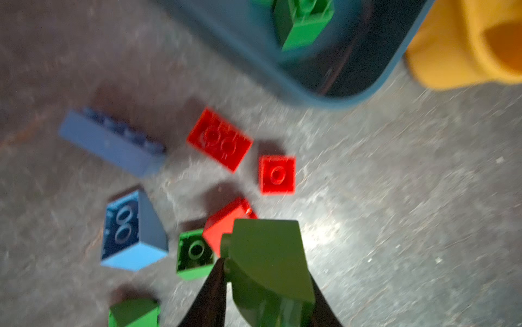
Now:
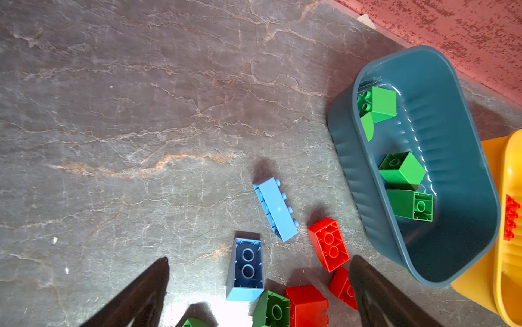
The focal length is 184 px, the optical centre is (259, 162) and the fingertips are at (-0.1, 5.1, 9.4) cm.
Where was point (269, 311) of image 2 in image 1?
[184, 254]
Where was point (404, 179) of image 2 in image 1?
out of view
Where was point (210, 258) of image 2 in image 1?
[99, 242]
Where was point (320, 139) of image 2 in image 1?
[143, 14]
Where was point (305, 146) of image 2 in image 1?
[129, 38]
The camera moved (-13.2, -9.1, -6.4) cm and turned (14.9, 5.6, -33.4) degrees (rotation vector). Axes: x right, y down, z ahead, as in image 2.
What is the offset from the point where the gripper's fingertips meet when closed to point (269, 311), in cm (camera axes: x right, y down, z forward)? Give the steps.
In image 1: (184, 254)
Lens distortion: small
With the camera's turn undone = (184, 254) rotated by (-14.9, -5.6, 33.4) degrees = (87, 249)
Parallax in x = 87 - 269 = -182 px
Pixels from centre = 87 - 259 = -172 px
Depth = (focal length * move right - pixels from centre * move ahead) / parallax = (184 * (-13.2) - (-172) * (-6.4)) / (-182) = (-2428.8 - 1100.8) / (-182) = -3529.6 / (-182) = 19.4 cm
Right of the camera ≈ 1.1 cm
Down from the camera ≈ 14.7 cm
From the fingertips = (right, down, depth) - fingertips = (1.1, 14.7, 19.4) - (-0.1, 5.1, 9.4) = (1.2, 9.6, 10.0) cm
Between the fingers? no
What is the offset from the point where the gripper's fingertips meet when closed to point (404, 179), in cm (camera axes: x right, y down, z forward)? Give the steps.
In image 1: out of view, so can't triangulate
Depth by eye ≈ 23.9 cm
Right of the camera ≈ 19.0 cm
Down from the camera ≈ 2.1 cm
From the fingertips = (right, down, depth) - fingertips = (19.0, 2.1, 23.9) - (-0.1, 5.1, 9.4) = (19.1, -3.0, 14.5) cm
Between the fingers? no
